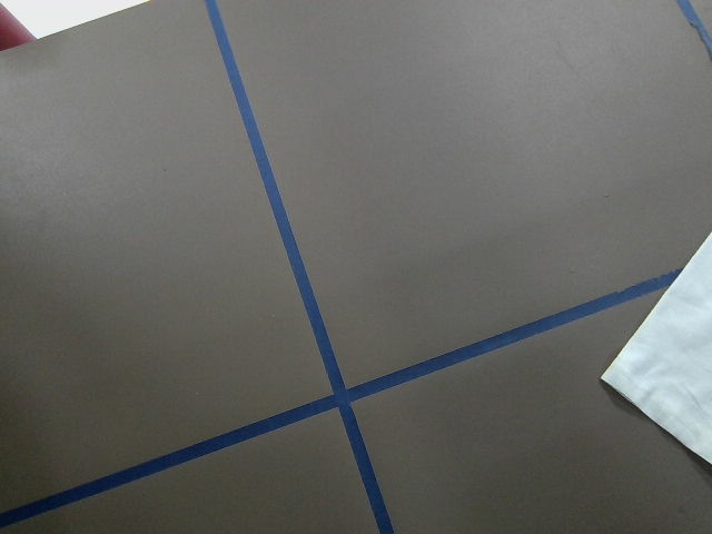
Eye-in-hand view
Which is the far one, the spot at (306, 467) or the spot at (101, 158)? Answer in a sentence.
I think the spot at (101, 158).
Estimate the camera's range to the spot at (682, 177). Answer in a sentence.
The spot at (682, 177) sits about 426 mm away.
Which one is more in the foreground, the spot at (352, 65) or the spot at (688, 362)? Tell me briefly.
Closer: the spot at (688, 362)
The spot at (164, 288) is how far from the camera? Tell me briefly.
About 424 mm.
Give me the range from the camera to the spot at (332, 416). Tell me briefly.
Roughly 398 mm from the viewpoint.
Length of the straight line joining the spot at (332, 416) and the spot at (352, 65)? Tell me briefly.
approx 302 mm
